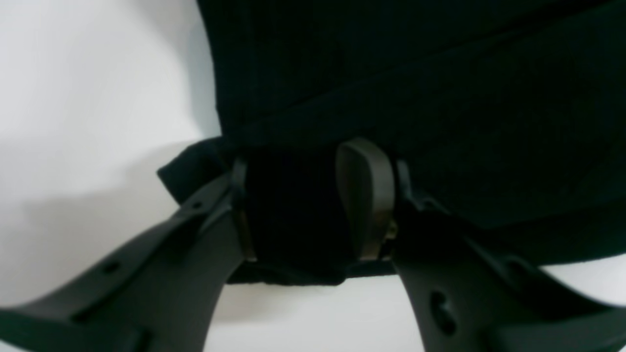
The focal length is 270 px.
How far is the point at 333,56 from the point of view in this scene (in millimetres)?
113

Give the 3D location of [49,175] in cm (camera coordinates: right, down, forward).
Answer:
(-13.8, -0.2, 13.4)

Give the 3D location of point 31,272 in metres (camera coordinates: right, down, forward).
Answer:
(-0.167, 0.054, 0.151)

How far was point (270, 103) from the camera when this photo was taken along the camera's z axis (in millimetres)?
115

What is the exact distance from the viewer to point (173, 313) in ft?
0.222

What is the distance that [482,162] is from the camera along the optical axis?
121 mm

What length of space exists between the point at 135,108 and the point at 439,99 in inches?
5.36

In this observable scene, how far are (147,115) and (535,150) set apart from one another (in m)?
0.175

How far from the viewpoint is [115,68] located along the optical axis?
116mm

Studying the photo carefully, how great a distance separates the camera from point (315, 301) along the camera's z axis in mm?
135

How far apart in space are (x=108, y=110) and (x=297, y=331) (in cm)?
14.2

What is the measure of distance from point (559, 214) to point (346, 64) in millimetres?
123

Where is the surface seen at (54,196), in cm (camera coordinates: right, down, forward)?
(-13.8, 0.9, 13.7)

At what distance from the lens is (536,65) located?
11.3cm

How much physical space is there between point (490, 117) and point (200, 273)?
130 millimetres

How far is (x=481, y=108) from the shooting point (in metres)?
0.117

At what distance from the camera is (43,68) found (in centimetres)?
12.1

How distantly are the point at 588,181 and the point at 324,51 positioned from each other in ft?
0.434
